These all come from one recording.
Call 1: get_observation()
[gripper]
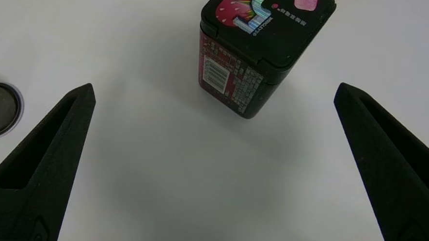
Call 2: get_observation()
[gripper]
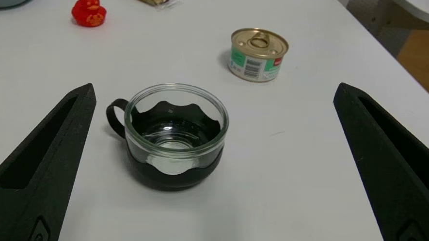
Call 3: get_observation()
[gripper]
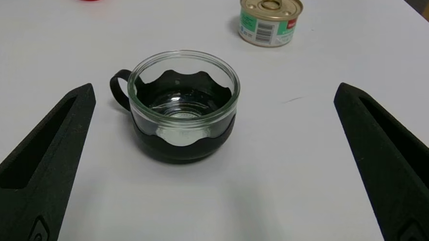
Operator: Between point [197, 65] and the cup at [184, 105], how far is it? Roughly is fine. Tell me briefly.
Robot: Best guess: 3 cm.
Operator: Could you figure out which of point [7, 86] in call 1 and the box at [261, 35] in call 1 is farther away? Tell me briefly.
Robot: Point [7, 86] in call 1.
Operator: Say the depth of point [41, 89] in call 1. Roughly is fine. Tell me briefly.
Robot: Roughly 19 cm from the viewpoint.
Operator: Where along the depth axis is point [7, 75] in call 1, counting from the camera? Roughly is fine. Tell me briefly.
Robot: Around 19 cm.
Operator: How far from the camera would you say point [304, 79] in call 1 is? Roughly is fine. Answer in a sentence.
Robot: It's 21 cm away.
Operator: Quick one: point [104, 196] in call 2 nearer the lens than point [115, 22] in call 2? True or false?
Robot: true
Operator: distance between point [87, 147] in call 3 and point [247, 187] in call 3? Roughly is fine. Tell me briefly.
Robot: About 12 cm.
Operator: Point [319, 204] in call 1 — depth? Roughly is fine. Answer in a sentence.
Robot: It's roughly 19 cm from the lens.
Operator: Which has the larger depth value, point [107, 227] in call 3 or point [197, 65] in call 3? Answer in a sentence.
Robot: It's point [197, 65] in call 3.
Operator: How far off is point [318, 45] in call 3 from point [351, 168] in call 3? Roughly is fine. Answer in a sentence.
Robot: It's about 16 cm.
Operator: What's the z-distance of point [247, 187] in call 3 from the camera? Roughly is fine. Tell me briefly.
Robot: Roughly 22 cm from the viewpoint.
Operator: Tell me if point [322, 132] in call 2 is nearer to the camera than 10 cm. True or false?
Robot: false
